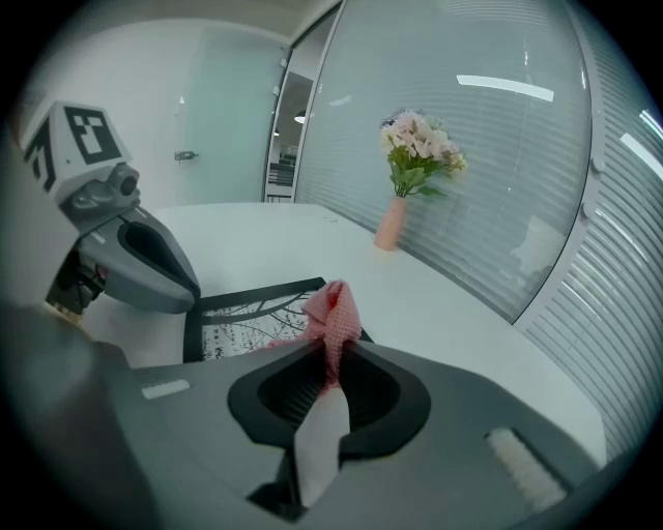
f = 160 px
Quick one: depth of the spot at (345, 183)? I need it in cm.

It's 57.6 cm away.

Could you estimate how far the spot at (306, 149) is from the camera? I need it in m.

Estimated at 0.759 m.

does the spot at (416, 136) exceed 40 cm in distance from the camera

no

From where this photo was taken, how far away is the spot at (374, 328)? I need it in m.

Roughly 0.162 m from the viewpoint.

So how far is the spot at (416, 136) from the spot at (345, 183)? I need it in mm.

approx 402 mm

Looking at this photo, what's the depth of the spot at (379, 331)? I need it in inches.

Roughly 6.3 in from the viewpoint.

